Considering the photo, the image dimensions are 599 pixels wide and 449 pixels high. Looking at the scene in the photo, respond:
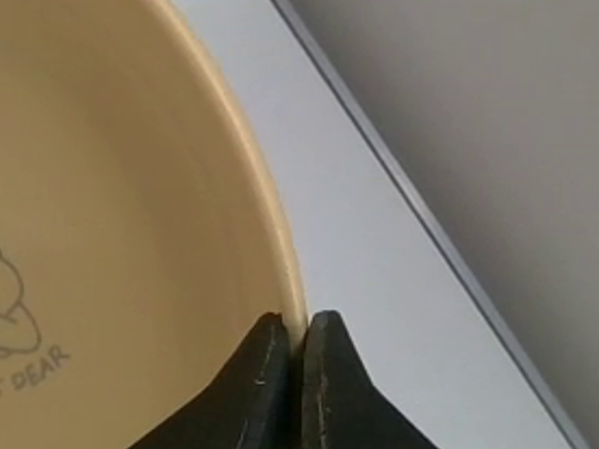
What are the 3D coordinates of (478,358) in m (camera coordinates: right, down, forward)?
(0.121, 0.091, 0.576)

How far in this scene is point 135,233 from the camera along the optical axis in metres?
0.165

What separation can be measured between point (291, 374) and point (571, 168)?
0.462 meters

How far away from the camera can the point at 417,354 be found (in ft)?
1.829

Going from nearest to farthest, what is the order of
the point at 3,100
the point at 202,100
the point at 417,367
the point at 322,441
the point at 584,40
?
the point at 322,441
the point at 202,100
the point at 3,100
the point at 584,40
the point at 417,367

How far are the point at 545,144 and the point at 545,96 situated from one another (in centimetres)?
3.3

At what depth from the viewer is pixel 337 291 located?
55.3 centimetres

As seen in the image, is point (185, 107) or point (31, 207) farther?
point (31, 207)

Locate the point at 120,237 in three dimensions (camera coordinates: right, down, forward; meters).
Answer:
(-0.034, 0.002, 0.167)

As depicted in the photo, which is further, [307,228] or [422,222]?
[422,222]

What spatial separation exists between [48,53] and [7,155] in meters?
0.025

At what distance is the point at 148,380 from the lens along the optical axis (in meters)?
0.170

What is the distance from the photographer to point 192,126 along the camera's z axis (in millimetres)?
147

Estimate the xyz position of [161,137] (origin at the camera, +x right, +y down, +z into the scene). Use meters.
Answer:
(-0.024, -0.015, 0.153)

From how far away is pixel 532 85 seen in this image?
54.3 centimetres

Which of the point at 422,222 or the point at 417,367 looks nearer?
the point at 417,367

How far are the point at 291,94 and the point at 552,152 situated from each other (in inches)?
7.21

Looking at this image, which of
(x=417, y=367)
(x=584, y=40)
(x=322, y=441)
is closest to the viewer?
(x=322, y=441)

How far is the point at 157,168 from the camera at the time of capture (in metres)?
0.157

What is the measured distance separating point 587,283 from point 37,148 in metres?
0.474

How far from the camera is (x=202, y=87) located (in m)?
0.140

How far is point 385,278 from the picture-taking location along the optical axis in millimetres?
573

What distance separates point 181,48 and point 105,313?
0.060 metres
